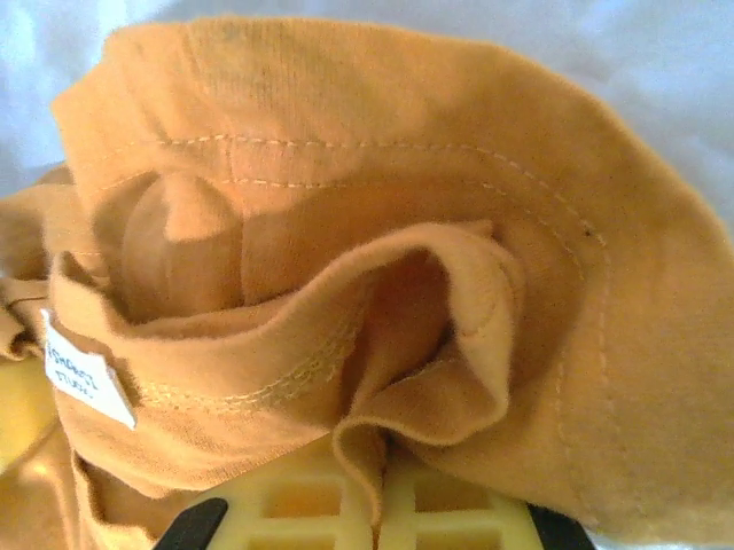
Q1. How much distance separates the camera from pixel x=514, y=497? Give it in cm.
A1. 6 cm.

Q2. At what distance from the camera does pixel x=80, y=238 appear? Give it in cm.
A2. 12 cm.

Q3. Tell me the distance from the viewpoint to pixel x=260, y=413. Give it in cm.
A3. 8 cm.

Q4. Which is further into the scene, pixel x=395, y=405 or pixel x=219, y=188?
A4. Pixel x=219, y=188.

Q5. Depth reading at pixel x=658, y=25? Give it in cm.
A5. 6 cm.

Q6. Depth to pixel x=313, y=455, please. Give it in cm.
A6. 8 cm.

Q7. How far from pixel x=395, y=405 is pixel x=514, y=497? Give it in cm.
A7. 2 cm.

